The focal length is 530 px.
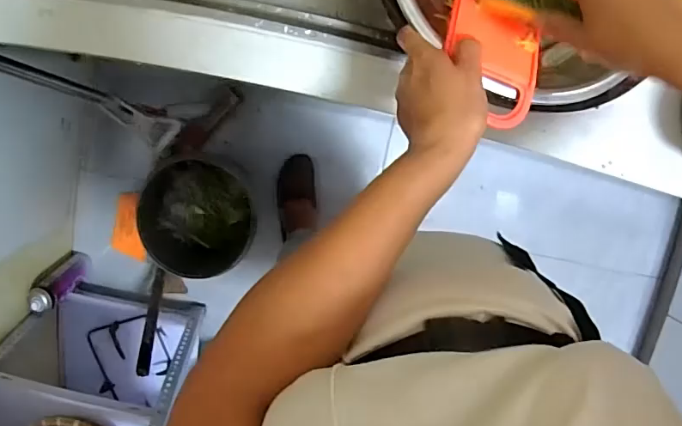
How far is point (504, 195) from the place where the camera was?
4.436 ft

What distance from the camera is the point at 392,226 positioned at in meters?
0.355

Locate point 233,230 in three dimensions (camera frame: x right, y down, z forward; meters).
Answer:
(-0.250, 0.037, 1.202)

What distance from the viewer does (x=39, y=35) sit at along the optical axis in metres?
0.490

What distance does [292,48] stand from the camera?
54.0cm

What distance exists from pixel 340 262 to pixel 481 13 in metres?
0.253

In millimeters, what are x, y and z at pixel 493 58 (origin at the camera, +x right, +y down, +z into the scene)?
(125, -132, 419)

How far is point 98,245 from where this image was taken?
51.66 inches

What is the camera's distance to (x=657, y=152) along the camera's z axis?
0.597 m

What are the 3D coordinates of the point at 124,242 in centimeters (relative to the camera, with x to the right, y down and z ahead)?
(-56.5, 7.0, 128.2)

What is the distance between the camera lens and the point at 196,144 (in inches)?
47.36

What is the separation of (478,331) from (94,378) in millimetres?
1213

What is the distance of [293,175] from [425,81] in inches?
37.21

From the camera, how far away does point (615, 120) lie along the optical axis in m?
0.582

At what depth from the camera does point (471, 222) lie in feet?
4.518

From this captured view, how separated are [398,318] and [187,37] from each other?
0.371m
